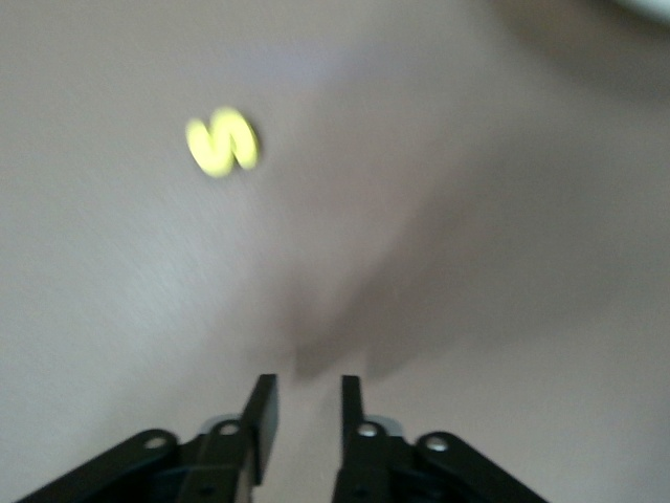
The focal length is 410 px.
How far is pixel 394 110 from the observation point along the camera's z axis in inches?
6.40

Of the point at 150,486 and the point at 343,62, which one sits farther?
the point at 343,62

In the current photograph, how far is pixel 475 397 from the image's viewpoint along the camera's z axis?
183mm

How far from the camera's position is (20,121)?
16.3 cm

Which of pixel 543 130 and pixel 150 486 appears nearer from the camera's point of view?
pixel 150 486

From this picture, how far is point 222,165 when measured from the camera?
0.163m

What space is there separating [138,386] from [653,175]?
0.786ft

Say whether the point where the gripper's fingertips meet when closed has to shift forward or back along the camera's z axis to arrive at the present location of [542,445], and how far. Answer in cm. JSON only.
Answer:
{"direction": "forward", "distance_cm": 2.3}

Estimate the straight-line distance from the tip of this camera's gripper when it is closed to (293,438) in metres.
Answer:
0.035

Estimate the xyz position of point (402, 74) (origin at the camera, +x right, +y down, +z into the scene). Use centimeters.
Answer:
(2.6, -7.1, 16.0)

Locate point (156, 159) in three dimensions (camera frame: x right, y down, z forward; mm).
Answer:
(-74, -38, 165)

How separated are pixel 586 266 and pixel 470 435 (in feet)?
0.301

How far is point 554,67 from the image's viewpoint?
0.521 ft

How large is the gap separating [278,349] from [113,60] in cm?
13.6

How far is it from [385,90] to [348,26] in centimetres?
2.8

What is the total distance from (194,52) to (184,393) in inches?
5.70

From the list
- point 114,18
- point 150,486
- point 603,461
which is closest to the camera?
point 150,486

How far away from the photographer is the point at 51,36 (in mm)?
158

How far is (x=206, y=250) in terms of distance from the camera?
17.2 cm

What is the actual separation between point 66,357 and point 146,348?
0.036m

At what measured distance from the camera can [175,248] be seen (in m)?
0.171

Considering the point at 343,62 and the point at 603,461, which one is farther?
the point at 603,461

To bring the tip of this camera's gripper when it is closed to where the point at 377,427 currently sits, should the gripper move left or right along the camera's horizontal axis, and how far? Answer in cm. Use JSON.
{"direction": "right", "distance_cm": 2.2}

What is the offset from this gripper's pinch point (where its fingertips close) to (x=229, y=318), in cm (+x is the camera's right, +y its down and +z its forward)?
(-3.6, -3.2, 1.3)

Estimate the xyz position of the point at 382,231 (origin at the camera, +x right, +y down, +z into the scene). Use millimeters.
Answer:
(19, -9, 171)

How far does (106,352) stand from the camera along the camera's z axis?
7.03 inches

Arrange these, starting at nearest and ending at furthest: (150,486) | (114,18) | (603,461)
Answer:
(150,486), (114,18), (603,461)
